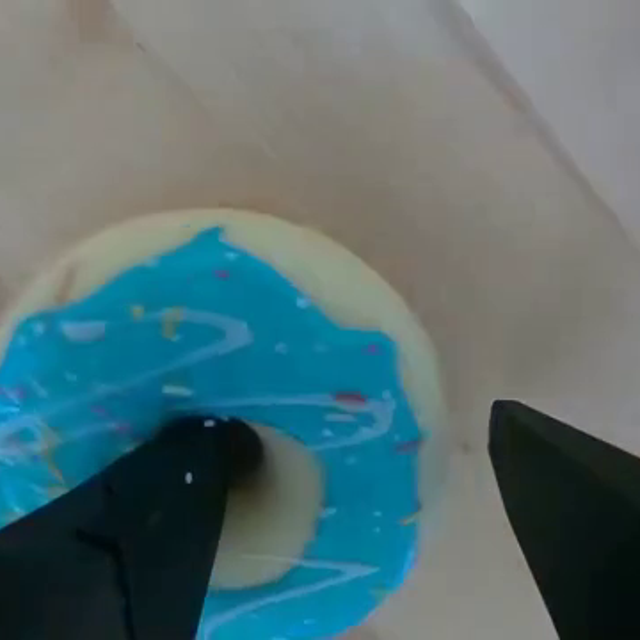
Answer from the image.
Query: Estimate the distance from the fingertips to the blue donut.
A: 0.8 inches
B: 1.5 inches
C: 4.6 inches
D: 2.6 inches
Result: B
